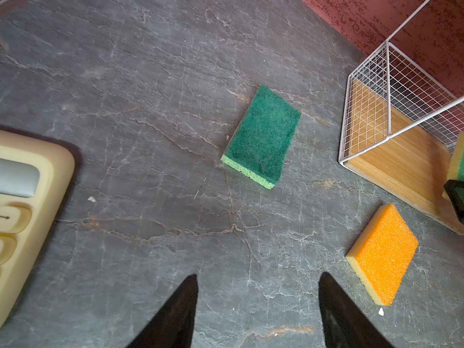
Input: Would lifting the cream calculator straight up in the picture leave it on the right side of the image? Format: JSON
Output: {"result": "no"}
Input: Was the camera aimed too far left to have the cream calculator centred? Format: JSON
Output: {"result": "no"}
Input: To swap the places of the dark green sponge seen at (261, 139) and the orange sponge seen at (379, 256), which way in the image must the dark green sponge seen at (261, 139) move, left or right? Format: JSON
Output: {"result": "right"}
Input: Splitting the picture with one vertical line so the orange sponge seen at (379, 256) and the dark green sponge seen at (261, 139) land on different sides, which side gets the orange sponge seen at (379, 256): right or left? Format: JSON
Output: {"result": "right"}
